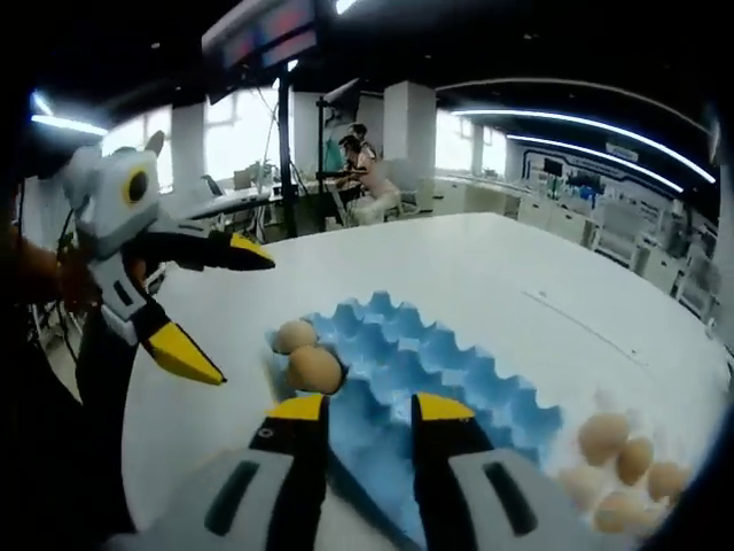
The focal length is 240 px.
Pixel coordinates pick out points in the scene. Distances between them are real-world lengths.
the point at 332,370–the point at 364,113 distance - 198.6 inches
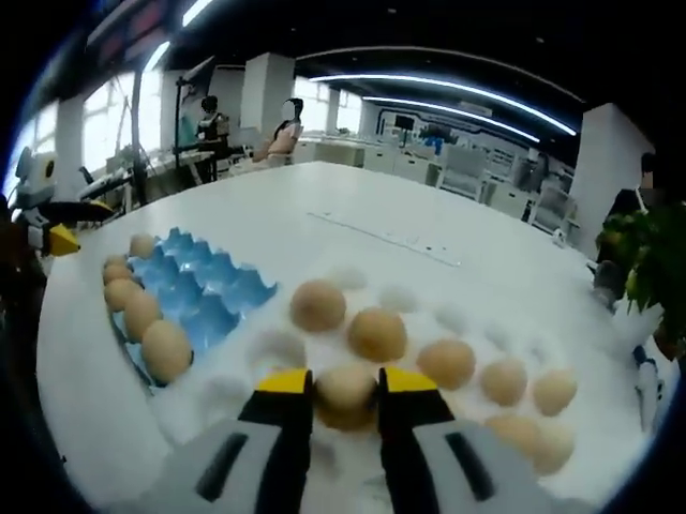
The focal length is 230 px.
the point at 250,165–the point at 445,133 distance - 173.6 inches
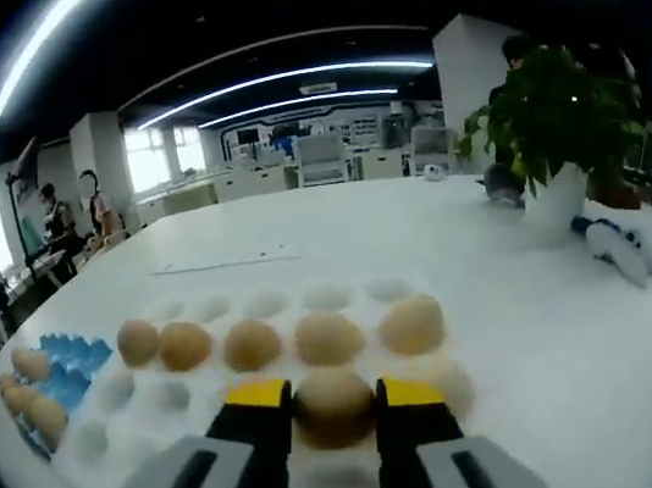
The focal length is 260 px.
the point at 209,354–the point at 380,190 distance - 25.5 inches
